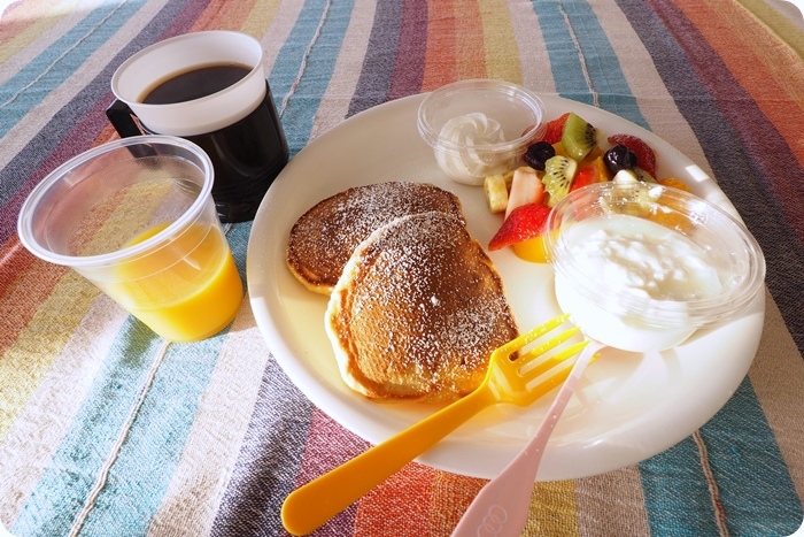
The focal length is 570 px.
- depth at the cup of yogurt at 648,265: 232 millimeters
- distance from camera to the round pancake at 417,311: 232 millimeters
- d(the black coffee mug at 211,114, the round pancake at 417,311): 128 millimeters
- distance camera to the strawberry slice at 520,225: 274 millimeters
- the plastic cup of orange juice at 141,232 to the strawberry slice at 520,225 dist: 182 millimeters
